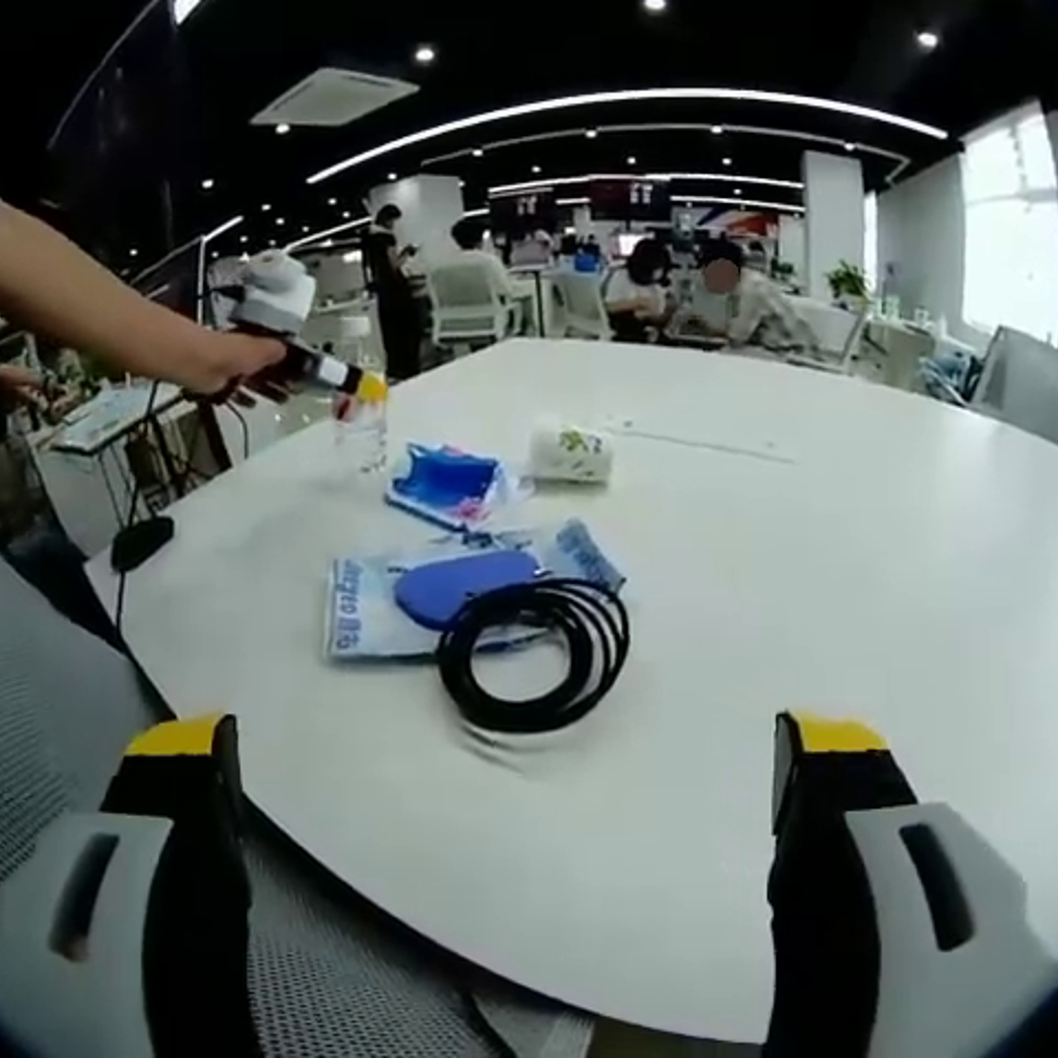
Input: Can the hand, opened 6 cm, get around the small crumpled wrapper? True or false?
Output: false
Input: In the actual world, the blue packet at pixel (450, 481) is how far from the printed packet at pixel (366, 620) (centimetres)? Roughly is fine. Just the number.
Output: 19
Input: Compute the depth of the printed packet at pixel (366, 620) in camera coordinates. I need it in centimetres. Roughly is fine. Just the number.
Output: 32
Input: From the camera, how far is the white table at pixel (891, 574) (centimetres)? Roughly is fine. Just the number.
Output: 30
